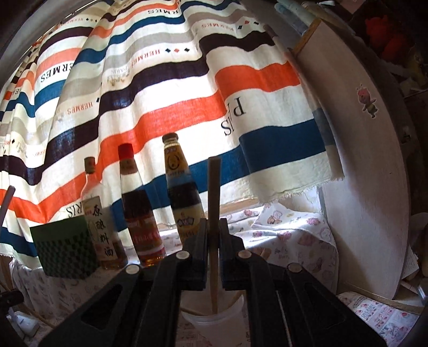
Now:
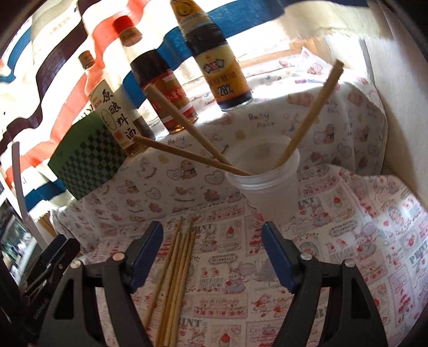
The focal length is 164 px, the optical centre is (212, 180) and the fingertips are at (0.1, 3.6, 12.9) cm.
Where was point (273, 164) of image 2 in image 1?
[226, 304]
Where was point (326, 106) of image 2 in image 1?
[277, 254]
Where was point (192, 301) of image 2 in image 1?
out of view
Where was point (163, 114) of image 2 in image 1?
[138, 248]
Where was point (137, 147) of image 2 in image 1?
[111, 264]
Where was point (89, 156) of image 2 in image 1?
[70, 252]
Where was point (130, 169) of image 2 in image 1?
[101, 280]
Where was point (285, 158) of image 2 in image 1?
[233, 301]
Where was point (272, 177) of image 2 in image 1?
[219, 317]
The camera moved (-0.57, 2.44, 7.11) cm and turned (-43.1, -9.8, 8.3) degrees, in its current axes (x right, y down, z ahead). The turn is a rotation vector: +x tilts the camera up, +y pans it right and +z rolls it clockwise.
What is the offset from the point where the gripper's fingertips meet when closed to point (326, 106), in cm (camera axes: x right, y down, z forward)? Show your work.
Match in image 1: (277, 254)
Lens distortion: too large to triangulate
Depth by eye ~ 20.0 cm
Right of the camera ~ 18.7 cm
Down from the camera ~ -12.1 cm
From the fingertips = (right, down, depth) - fingertips = (18.7, -12.1, 20.0) - (0.1, 3.6, 12.9) = (18.6, -15.7, 7.1) cm
Would closing now pinch that exact spot? no
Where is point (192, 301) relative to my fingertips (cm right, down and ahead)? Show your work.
Match in image 1: out of view, so can't triangulate
Depth by eye ~ 17.7 cm
Right of the camera ~ -2.8 cm
Down from the camera ~ 16.5 cm
From the fingertips = (right, down, depth) - fingertips = (-2.8, 16.5, 17.7) - (0.1, 3.6, 12.9) = (-2.9, 12.9, 4.8) cm
Would closing now pinch that exact spot? no
